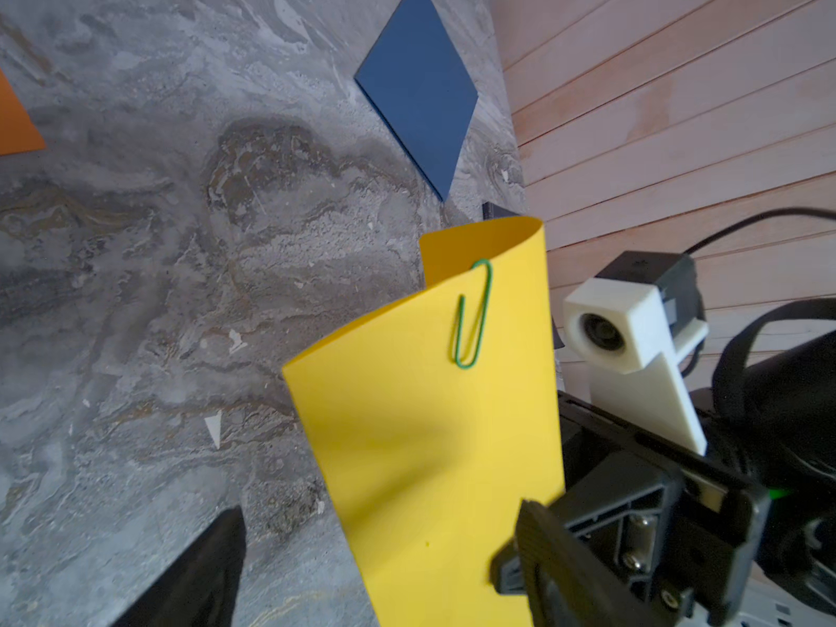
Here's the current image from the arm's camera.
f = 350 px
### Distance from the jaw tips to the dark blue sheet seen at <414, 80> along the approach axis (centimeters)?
39.0

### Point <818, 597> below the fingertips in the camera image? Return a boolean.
true

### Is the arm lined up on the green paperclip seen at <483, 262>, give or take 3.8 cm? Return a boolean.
false

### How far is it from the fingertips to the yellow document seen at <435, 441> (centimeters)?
2.5

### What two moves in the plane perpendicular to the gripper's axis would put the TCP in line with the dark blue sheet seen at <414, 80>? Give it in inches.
right by 1.4 and up by 5.1

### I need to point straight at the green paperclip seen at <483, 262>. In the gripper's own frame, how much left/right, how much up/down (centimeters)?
right by 2.8 and up by 5.7

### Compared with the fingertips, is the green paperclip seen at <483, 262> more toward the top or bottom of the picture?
top

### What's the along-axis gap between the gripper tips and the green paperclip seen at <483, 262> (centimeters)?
3.1

